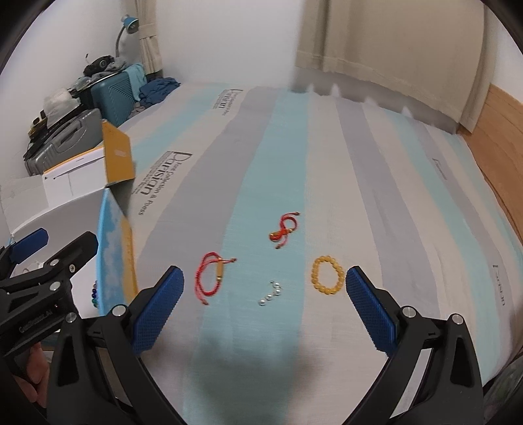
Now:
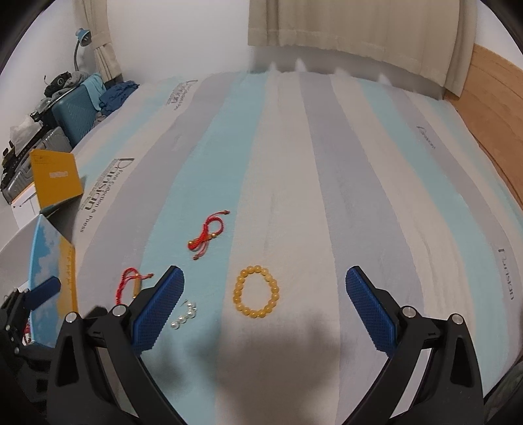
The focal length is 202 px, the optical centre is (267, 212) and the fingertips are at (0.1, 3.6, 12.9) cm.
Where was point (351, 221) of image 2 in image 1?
[387, 231]
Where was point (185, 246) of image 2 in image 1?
[267, 237]
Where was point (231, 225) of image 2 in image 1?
[302, 224]
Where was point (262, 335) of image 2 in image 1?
[334, 307]
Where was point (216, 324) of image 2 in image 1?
[300, 300]
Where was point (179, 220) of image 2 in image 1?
[256, 215]
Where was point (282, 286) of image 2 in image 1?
[345, 272]
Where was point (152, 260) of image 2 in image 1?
[234, 247]
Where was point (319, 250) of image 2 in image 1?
[367, 249]
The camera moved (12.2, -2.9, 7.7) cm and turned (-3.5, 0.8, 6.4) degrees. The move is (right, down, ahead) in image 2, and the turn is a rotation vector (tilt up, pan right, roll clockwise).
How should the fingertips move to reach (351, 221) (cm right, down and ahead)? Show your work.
Match in image 1: (387, 231)
Lens distortion: too large to triangulate
Depth: about 31.8 cm
Right of the camera: about 14.2 cm
Down from the camera: about 1.4 cm
Offset = (right, down, depth) - fingertips = (14.2, 1.4, 31.8) - (0.1, 3.6, 12.9) = (14.1, -2.2, 18.9) cm
Is that point where the fingertips would close? no
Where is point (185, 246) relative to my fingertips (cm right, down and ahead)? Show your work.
Match in image 1: (267, 237)
Lens distortion: too large to triangulate
Depth: about 28.7 cm
Right of the camera: about -12.6 cm
Down from the camera: about 5.2 cm
Offset = (right, down, depth) - fingertips = (-12.6, 5.2, 28.7) - (0.1, 3.6, 12.9) = (-12.7, 1.6, 15.8) cm
Is that point where the fingertips would close? no
